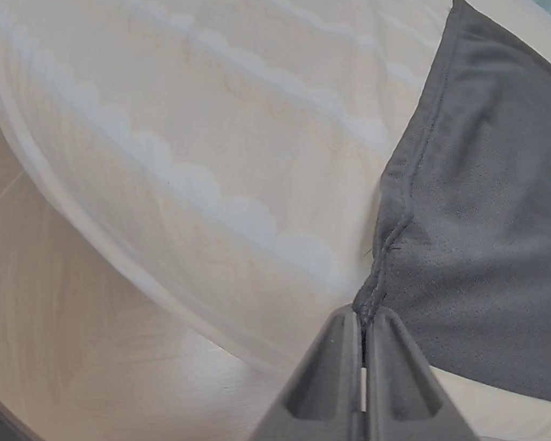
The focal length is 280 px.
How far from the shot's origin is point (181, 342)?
1.602 feet

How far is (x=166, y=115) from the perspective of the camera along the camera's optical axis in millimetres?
135

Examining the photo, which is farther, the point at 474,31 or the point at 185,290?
the point at 474,31

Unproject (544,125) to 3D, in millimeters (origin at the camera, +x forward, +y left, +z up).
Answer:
(145, -212, 70)

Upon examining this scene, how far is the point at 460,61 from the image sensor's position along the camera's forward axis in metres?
0.172

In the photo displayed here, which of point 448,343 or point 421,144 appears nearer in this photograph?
point 448,343

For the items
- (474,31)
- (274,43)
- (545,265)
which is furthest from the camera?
(474,31)

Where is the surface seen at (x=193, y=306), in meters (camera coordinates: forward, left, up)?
(0.177, 0.051, -0.053)

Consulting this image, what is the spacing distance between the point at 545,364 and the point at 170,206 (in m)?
0.204

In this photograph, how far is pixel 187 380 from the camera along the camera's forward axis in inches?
18.37

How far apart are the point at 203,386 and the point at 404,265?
0.484 metres

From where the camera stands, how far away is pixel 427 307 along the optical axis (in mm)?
105

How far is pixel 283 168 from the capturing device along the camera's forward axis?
129 mm

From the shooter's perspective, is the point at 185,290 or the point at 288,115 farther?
the point at 185,290

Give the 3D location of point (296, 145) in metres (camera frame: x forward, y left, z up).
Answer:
(0.134, -0.009, 0.036)

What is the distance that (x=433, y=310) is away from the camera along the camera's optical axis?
106 mm

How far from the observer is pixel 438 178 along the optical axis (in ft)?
0.404

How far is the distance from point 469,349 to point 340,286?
68mm

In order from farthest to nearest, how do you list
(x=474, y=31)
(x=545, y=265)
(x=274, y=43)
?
(x=474, y=31), (x=274, y=43), (x=545, y=265)

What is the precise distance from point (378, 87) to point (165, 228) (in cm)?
14.8

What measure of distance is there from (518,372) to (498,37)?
320mm

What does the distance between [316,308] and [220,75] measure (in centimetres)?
13.0

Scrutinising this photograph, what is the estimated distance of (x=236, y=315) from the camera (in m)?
0.148
